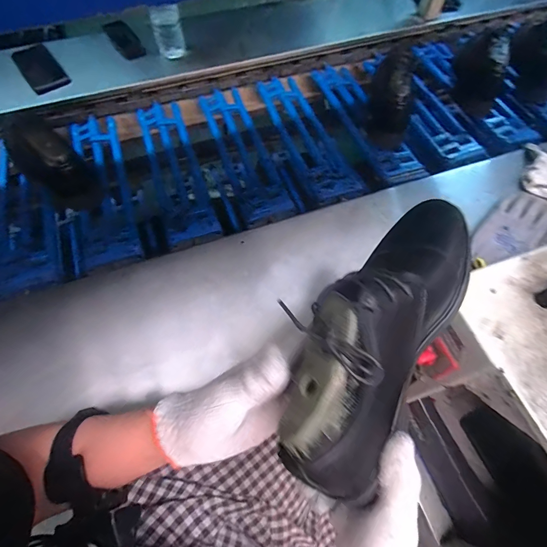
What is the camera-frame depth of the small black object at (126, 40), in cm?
80.9
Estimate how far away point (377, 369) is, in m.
0.222
